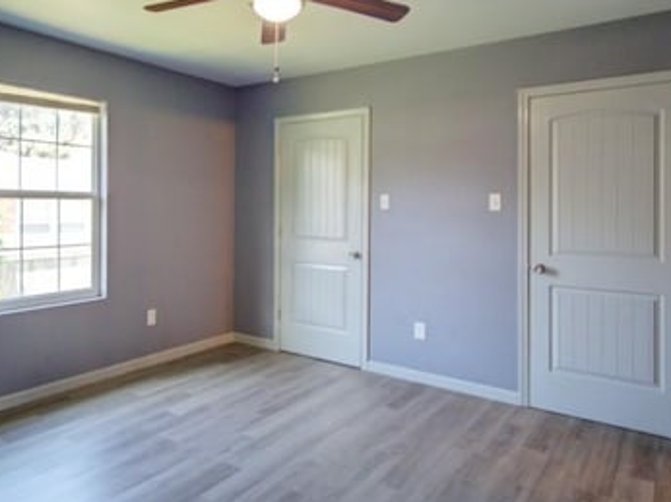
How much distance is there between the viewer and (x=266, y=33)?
2518 millimetres

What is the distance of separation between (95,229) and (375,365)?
94.8 inches

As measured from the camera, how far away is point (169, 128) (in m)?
4.26

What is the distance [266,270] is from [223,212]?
677 mm

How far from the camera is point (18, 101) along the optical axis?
10.6ft

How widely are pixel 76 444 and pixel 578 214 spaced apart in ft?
10.7

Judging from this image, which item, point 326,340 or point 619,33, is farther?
point 326,340

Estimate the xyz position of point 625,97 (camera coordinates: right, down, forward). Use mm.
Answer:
(1699, -935, 3366)

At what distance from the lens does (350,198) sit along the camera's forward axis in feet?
14.5

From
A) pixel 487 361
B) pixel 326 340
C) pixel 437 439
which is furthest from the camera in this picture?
pixel 326 340

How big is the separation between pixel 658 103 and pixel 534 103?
2.16 ft

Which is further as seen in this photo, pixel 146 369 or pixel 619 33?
pixel 146 369

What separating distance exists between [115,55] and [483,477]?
3599mm

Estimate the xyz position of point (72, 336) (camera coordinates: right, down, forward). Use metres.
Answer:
(-1.88, 0.60, 3.64)

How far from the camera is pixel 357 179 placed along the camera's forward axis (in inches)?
171

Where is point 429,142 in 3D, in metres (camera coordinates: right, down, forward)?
(0.67, -0.82, 4.02)

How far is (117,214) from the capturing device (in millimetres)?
3904

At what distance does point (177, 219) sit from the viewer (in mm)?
4420

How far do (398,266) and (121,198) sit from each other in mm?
2202

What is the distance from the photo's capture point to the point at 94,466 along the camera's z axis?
8.74ft

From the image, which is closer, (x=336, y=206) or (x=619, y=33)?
(x=619, y=33)

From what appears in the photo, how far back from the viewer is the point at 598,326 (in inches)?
141

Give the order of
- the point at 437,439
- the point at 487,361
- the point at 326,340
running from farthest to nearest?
1. the point at 326,340
2. the point at 487,361
3. the point at 437,439
